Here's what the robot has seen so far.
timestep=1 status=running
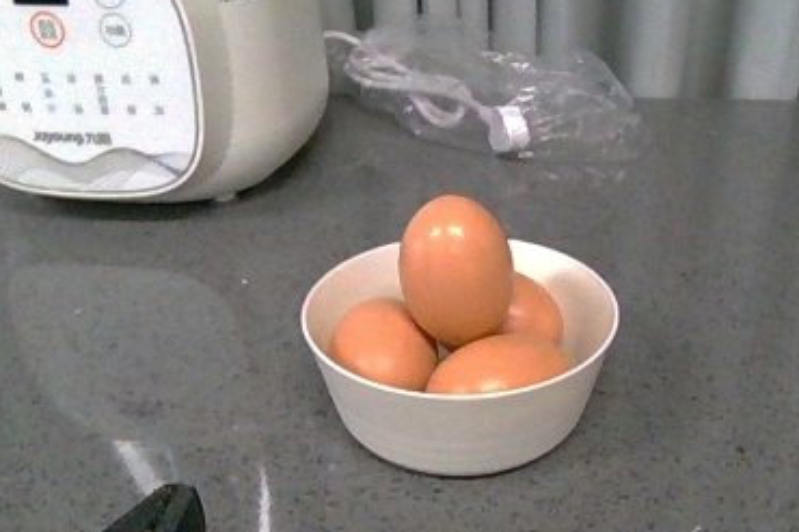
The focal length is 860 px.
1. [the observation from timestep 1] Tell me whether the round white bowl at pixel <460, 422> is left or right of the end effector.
Left
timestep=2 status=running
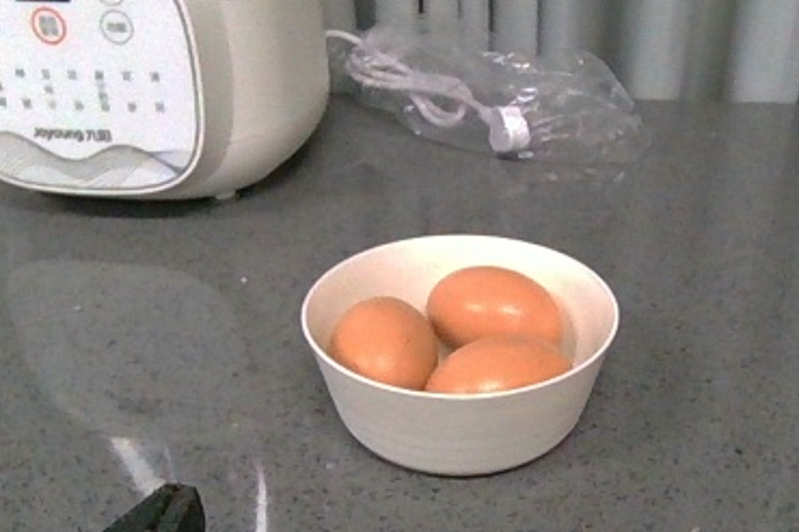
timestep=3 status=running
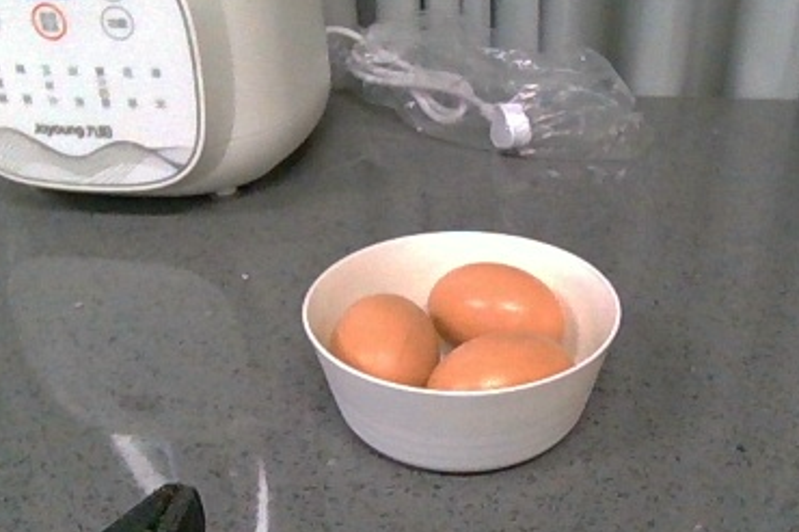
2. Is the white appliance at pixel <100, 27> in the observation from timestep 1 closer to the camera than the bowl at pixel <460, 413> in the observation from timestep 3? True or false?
False
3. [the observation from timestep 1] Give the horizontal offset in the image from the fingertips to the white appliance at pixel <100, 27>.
Left 19.6 centimeters
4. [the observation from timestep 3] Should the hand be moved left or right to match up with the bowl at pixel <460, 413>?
Left
